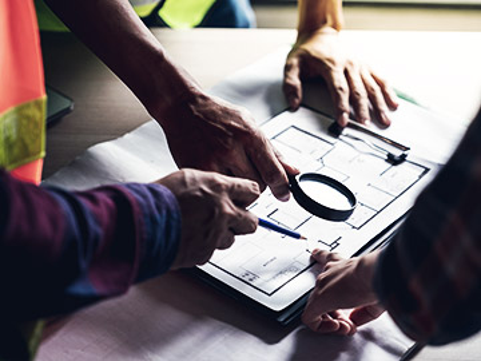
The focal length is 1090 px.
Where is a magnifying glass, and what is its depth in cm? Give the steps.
Pixel: (322, 195)
Opposite edges: (289, 177), (353, 210)
Apparent size = sqrt((353 - 289)^2 + (210 - 177)^2) = 72 px
Physical size ≈ 8.6 cm
Depth = focal length * physical size / apparent size = 1090 * 8.6 / 72 = 130.2 cm
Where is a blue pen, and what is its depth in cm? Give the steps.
Pixel: (279, 229)
Opposite edges: (258, 221), (306, 238)
Apparent size = sqrt((306 - 258)^2 + (238 - 221)^2) = 51 px
Physical size ≈ 5.9 cm
Depth = focal length * physical size / apparent size = 1090 * 5.9 / 51 = 126.1 cm
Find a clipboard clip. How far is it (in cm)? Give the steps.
Pixel: (373, 146)
Opposite edges: (332, 123), (406, 157)
Apparent size = sqrt((406 - 332)^2 + (157 - 123)^2) = 81 px
Physical size ≈ 10.5 cm
Depth = focal length * physical size / apparent size = 1090 * 10.5 / 81 = 141.3 cm
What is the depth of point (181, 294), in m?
1.22
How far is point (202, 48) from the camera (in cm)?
163.7
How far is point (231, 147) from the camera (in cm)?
132.9
